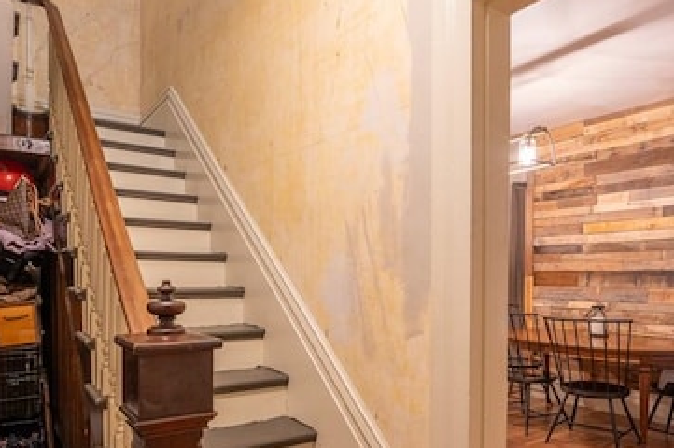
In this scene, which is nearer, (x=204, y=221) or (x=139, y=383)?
(x=139, y=383)

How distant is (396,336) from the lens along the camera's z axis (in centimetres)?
175

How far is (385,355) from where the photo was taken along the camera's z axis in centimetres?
179

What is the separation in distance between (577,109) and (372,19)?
339 cm

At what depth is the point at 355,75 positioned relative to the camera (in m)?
2.03

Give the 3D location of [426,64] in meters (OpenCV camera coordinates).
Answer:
(0.26, -0.47, 1.71)

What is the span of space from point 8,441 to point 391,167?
8.62 feet

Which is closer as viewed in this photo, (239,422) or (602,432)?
(239,422)

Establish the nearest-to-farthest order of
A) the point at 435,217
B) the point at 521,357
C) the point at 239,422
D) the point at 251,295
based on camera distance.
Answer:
the point at 435,217 → the point at 239,422 → the point at 251,295 → the point at 521,357

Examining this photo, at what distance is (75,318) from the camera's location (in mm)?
2264

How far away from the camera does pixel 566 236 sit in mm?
5096

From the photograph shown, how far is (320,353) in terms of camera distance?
207 cm

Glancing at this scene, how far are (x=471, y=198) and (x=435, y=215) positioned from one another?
13 cm

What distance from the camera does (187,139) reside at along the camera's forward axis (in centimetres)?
342

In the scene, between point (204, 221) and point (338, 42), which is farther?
point (204, 221)

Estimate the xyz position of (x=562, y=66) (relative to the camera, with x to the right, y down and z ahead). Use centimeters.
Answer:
(149, -102, 386)

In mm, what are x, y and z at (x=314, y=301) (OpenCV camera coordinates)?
(-95, 323, 2172)

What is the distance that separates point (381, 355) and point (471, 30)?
102cm

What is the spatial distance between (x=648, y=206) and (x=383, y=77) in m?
3.53

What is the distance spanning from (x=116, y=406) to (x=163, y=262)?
118 centimetres

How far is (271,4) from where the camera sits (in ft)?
8.53

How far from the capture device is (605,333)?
371 cm

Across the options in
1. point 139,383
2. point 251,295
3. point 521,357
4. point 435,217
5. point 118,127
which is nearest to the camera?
point 139,383
